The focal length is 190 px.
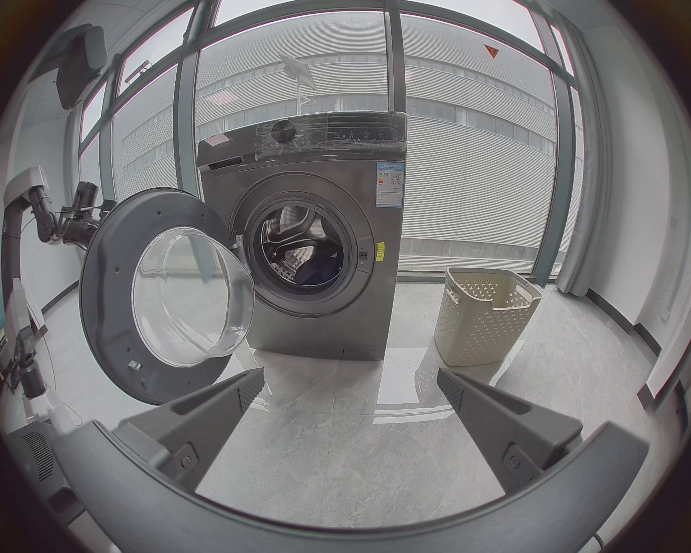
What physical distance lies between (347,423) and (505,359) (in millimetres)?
755

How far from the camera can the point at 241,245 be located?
1.754ft

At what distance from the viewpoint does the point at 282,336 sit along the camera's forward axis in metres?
0.693

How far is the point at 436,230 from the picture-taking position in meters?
1.196

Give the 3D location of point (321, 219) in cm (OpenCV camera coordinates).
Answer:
(-7.0, -15.8, 51.8)

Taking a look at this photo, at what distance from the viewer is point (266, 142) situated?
0.387 m

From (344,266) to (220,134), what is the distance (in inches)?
20.86

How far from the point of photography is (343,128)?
0.367 meters

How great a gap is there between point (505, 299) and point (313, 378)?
93.4 centimetres

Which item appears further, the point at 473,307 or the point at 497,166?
the point at 497,166

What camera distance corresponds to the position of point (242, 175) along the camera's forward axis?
433mm

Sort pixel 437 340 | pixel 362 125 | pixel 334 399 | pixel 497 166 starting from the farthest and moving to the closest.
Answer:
pixel 497 166 → pixel 437 340 → pixel 334 399 → pixel 362 125

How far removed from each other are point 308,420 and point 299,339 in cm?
29.7

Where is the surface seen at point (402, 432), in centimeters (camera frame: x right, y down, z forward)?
(17.5, 49.7, 46.3)

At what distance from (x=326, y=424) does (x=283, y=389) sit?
0.682 feet

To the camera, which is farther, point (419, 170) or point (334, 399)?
point (419, 170)

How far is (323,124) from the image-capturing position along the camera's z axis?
1.204ft

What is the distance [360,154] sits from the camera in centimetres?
39.5

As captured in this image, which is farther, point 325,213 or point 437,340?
point 437,340

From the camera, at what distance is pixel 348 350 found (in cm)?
69.7

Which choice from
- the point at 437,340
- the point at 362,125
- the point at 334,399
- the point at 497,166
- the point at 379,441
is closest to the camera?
the point at 362,125

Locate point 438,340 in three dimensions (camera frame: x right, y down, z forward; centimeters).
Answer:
(41.3, 29.2, 75.9)

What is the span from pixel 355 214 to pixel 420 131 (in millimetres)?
909
